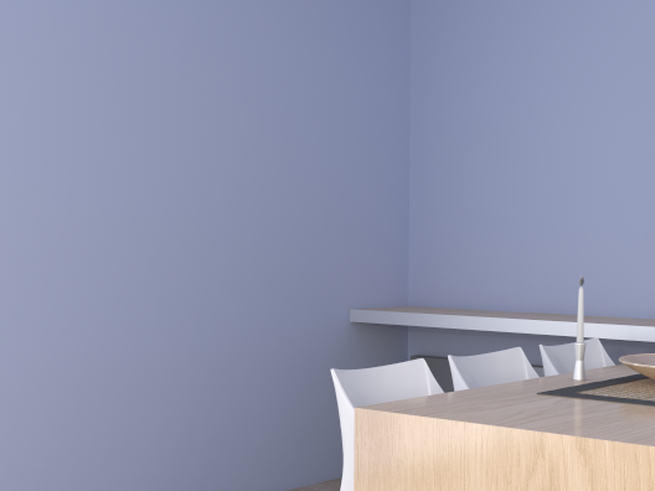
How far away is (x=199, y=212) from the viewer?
188 inches

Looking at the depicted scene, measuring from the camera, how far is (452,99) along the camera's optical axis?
564 cm

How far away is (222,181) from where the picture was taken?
4882 mm

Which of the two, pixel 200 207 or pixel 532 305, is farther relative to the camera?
pixel 532 305

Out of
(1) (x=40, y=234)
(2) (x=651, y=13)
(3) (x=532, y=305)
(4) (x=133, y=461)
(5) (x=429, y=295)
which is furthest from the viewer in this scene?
(5) (x=429, y=295)

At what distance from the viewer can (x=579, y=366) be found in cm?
355

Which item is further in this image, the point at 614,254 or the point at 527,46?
the point at 527,46

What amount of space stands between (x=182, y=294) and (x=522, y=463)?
2413 millimetres

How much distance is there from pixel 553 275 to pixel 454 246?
61 cm

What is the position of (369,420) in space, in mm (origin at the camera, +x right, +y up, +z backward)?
(110, -468, -2914)

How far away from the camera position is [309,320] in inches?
208

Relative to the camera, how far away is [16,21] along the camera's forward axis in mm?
4177

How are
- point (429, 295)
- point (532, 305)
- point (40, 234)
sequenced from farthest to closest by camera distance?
point (429, 295), point (532, 305), point (40, 234)

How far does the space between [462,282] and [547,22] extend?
1.34 m

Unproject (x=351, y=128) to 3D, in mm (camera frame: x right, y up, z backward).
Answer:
(124, 573, -5492)

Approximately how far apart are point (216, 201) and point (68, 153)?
744mm

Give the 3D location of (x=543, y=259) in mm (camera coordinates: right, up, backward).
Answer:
(1043, -66, -5249)

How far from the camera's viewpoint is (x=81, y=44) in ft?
14.3

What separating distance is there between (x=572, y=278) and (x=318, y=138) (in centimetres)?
138

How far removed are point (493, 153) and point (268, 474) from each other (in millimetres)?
1910

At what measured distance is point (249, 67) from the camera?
5.00m

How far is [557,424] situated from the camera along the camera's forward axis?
8.68 feet

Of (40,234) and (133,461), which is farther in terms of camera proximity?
(133,461)
